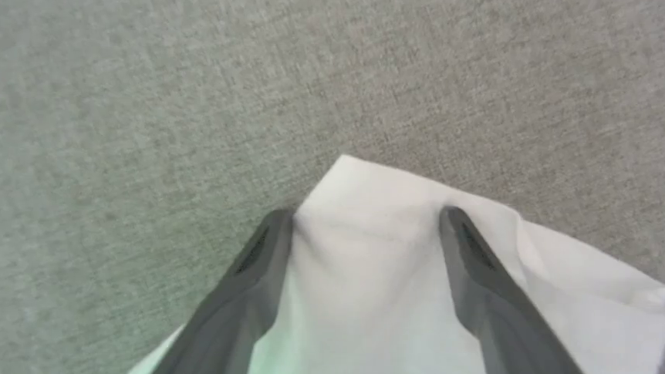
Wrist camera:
The camera's distance to the spot at (94, 1) comes out to 11 centimetres.
Straight-line distance, the spot at (541, 227) to the spot at (236, 251): 8 centimetres.
Measured in 3D, the distance from the spot at (578, 135) to the spot at (446, 232) is 5 centimetres.
The camera sees the spot at (433, 96) at a depth of 10 centimetres.
The range from the camera to the spot at (578, 135) is 10 centimetres.
The distance from the camera to the spot at (99, 83) is 11 centimetres.
The spot at (433, 96) and the spot at (94, 1) are 10 centimetres apart.
